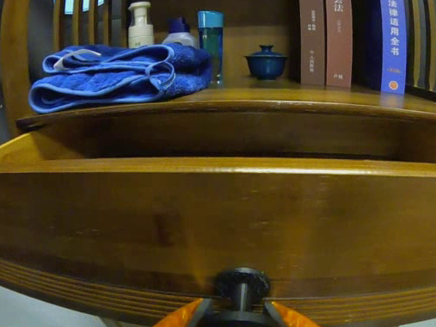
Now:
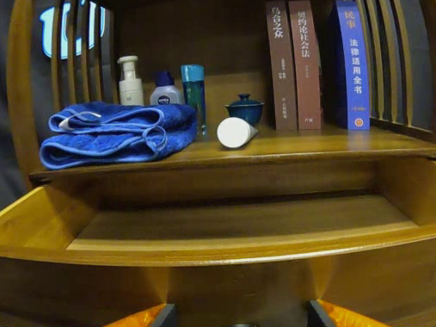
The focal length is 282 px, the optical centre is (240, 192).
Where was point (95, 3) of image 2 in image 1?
out of view
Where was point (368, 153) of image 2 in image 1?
[403, 113]
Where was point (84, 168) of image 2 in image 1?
[77, 110]
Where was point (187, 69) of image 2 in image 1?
[204, 15]
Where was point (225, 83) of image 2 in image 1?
[246, 36]
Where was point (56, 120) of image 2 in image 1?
[51, 61]
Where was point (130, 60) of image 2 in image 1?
[141, 6]
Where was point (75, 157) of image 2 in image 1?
[68, 99]
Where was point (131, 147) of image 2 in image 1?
[131, 86]
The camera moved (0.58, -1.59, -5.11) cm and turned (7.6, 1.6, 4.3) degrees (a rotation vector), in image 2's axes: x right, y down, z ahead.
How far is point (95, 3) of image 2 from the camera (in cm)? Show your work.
In image 1: out of view, so can't triangulate
Depth by eye ≈ 39.1 cm
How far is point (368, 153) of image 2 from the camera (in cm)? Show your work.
In image 1: (403, 113)
Lens distortion: too large to triangulate
Depth by eye ≈ 27.9 cm
